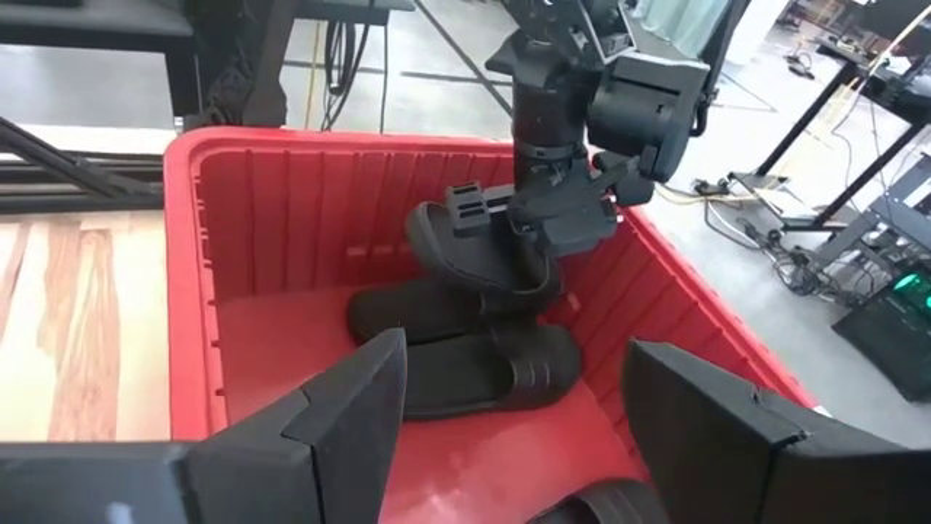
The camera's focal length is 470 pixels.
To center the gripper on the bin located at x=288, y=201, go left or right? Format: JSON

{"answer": "left"}

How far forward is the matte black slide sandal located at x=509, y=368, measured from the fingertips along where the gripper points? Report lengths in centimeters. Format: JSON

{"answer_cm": 32.9}

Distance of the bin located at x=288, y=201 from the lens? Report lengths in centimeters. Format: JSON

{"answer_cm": 45.2}

